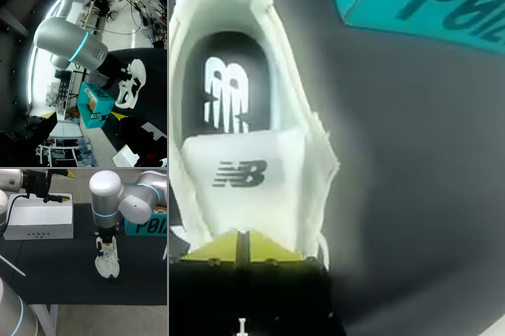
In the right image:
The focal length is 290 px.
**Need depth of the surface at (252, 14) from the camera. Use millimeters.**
142 mm

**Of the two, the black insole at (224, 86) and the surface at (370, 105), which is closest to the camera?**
the black insole at (224, 86)

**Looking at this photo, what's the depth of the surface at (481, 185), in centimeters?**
32.1 cm

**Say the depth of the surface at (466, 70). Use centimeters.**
32.9 cm

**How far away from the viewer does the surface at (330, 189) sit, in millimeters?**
242 mm

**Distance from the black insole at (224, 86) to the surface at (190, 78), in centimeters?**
2.4 cm

